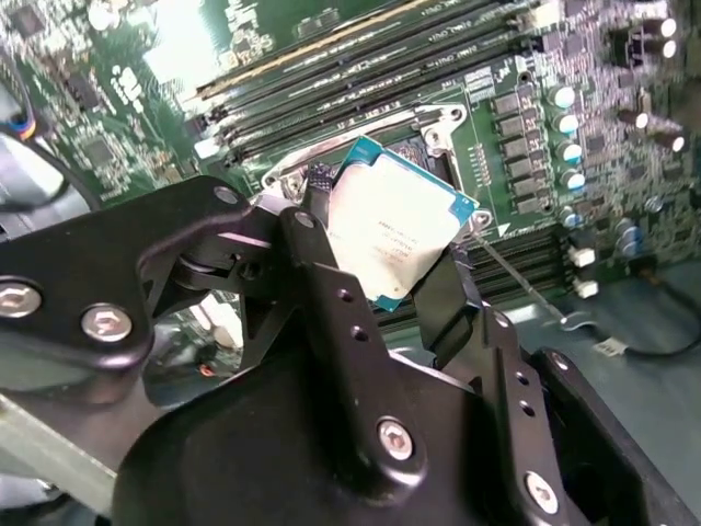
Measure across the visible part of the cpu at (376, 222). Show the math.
Real size ≈ 4.3 cm
Endpoints: (329, 193), (436, 259)
Apparent size = √((436 − 329)² + (259 − 193)²) = 126 px
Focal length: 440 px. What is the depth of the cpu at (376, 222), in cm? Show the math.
Distance from the camera = focal length × real size / apparent size = 440 × 4.3 / 126 = 15.0 cm
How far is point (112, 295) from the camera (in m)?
0.065
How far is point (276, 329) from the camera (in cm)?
9.3
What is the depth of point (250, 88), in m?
0.192
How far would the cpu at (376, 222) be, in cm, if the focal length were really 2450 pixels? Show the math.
Distance from the camera = focal length × real size / apparent size = 2450 × 4.3 / 126 = 83.6 cm
